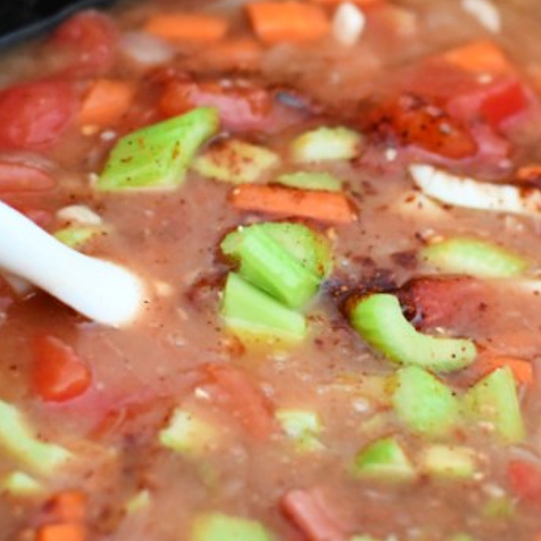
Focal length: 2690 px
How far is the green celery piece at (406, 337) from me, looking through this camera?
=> 18.7 inches
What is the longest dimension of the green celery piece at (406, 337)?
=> 0.9 inches
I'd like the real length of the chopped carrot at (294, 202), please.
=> 0.9 inches
